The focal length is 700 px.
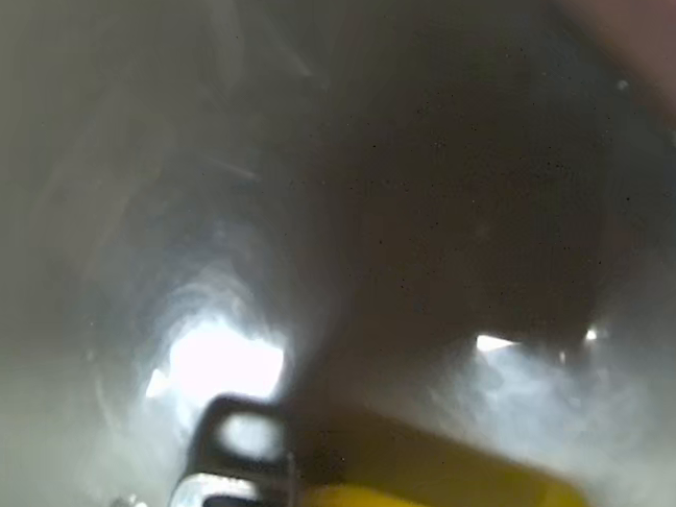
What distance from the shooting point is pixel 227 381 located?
117 millimetres

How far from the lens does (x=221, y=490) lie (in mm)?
115

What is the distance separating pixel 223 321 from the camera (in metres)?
0.114

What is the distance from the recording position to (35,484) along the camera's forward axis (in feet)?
0.390
